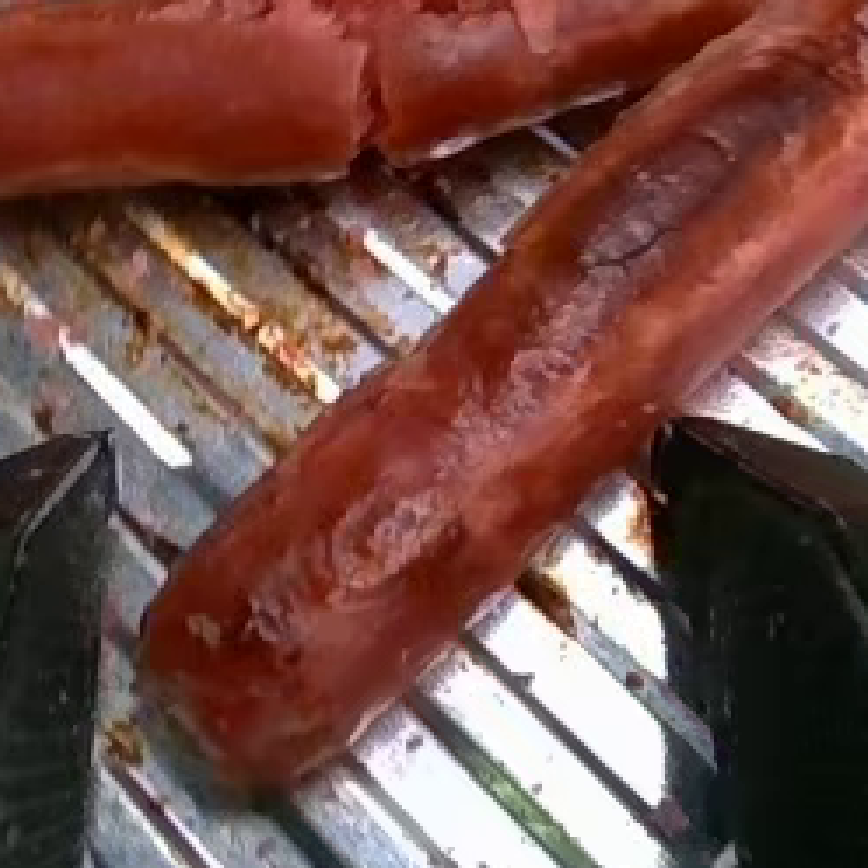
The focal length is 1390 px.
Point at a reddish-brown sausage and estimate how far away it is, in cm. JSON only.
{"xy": [313, 607], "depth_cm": 9.0}
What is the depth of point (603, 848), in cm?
9.4
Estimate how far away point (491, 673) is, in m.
0.099
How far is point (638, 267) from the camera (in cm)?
9.7
